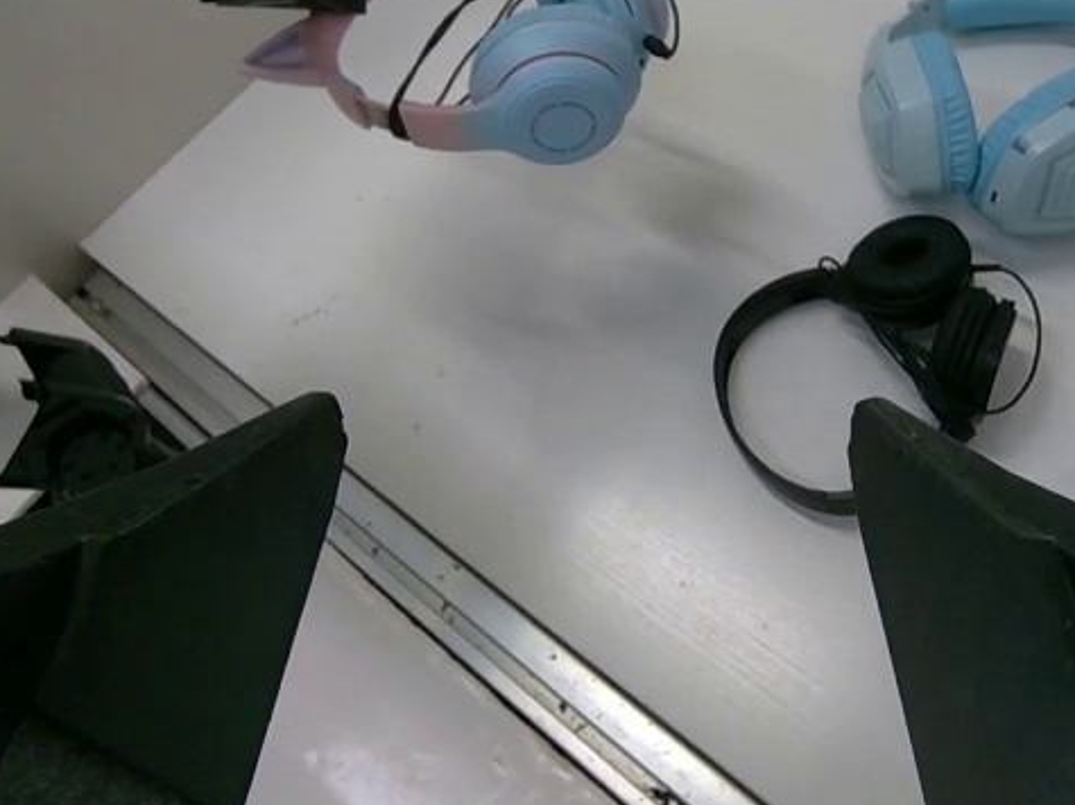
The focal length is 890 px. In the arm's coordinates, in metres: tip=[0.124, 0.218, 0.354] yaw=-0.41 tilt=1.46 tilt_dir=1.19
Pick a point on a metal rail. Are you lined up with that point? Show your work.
Metal rail: pixel (494, 650)
Spot straight below the gripper: (809, 721)
Offset right in the picture ≈ -0.166 m
Offset up in the picture ≈ 0.041 m
Picture right, in the arm's axes = (cos(yaw), sin(yaw)) = (cos(-0.41), sin(-0.41)) = (0.917, -0.399)
Picture up, in the arm's axes = (-sin(yaw), cos(yaw)) = (0.399, 0.917)
Move = offset right · picture right + offset up · picture up = -0.166 · (0.917, -0.399) + 0.041 · (0.399, 0.917) = (-0.136, 0.104) m
Target = tip + move = (0.124, 0.218) + (-0.136, 0.104) = (-0.012, 0.322) m
Distance to move = √((-0.136)² + 0.104²) = 0.171 m
Lined up (within 0.02 m)? 0.171 ≥ 0.02, so no
